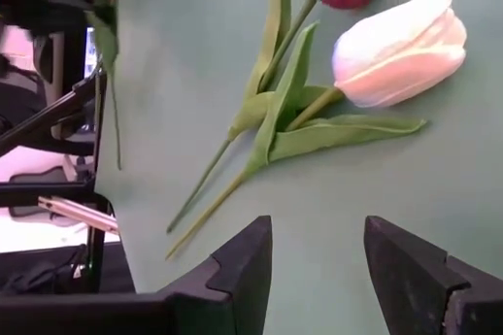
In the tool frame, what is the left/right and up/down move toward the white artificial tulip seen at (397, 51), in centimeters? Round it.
right 2 centimeters; up 6 centimeters
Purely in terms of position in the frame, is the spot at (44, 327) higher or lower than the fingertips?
lower
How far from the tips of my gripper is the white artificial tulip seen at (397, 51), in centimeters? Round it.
6 centimeters
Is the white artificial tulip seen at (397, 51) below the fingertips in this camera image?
no
